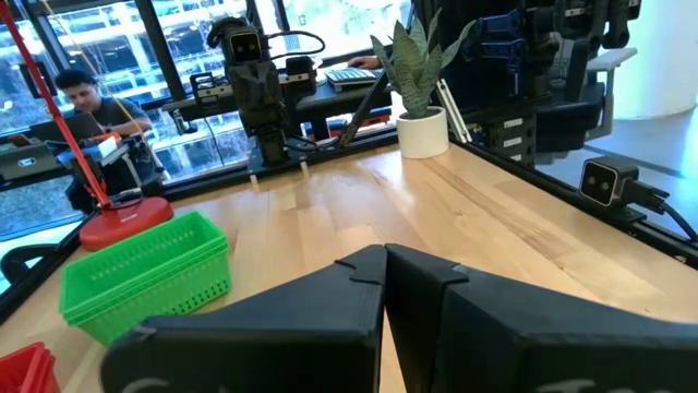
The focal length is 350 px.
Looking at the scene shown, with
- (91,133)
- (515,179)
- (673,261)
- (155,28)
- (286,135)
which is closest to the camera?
(673,261)

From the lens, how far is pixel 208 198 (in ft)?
2.417

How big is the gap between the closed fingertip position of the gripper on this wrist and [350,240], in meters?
0.365

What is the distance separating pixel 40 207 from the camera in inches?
120.50

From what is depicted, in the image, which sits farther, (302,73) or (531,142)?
(531,142)

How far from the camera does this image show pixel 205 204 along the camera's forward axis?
27.86 inches

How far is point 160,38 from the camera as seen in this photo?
1082 mm

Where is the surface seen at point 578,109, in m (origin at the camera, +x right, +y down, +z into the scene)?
(0.770, -0.309, 1.190)

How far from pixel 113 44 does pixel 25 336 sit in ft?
11.247

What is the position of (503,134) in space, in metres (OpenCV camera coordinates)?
(0.356, -0.155, 0.829)

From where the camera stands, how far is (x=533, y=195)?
19.12 inches

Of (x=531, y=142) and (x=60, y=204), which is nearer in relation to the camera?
(x=531, y=142)

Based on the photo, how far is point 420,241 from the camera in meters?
0.441

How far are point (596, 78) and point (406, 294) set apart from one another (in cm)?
152.5

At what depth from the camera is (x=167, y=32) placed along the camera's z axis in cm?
110.5

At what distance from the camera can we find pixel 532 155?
0.909 m

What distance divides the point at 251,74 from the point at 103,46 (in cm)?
333.9

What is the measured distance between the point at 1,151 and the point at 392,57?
2.051 meters

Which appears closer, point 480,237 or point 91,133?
point 480,237

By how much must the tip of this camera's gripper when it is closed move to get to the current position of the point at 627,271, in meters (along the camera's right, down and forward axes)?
(0.257, 0.049, 0.229)

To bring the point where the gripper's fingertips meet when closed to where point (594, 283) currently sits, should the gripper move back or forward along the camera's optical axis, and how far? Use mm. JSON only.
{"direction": "forward", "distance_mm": 223}

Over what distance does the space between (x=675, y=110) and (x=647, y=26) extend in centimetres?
50.8

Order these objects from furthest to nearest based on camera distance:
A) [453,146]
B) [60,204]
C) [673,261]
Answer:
[60,204]
[453,146]
[673,261]

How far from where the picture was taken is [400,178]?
628mm

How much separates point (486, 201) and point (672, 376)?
1.601ft

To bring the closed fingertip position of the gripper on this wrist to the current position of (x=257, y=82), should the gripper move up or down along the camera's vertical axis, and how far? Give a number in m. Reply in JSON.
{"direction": "up", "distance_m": 0.205}

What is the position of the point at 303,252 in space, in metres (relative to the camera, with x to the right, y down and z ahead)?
(-0.064, 0.069, 0.468)
